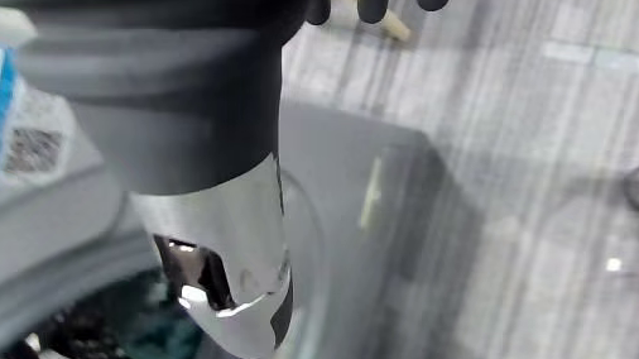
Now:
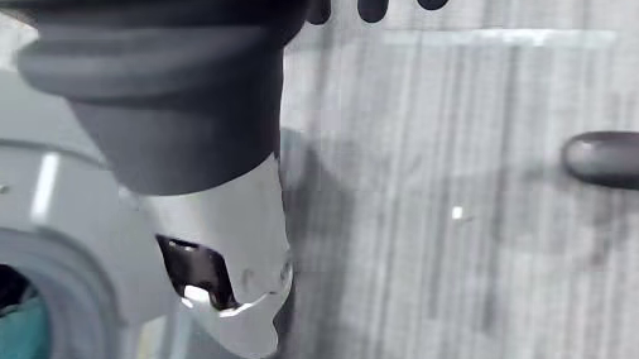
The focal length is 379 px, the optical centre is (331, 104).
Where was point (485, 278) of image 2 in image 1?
[634, 337]
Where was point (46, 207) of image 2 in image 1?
hidden
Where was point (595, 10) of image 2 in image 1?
out of view
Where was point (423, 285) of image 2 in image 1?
[556, 327]
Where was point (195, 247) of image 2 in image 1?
on the gripper
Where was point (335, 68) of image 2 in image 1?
[479, 74]
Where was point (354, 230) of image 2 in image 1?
[480, 252]
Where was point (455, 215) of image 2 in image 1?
[608, 262]
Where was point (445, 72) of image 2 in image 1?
[620, 99]
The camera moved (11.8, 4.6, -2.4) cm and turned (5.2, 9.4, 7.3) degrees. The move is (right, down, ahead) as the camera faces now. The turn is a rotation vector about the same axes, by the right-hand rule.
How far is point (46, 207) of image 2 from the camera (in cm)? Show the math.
Same point in image 1: hidden, so can't triangulate
Estimated depth ≈ 29.4 cm
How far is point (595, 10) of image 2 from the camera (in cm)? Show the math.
Same point in image 1: out of view, so can't triangulate
Estimated depth ≈ 51.3 cm
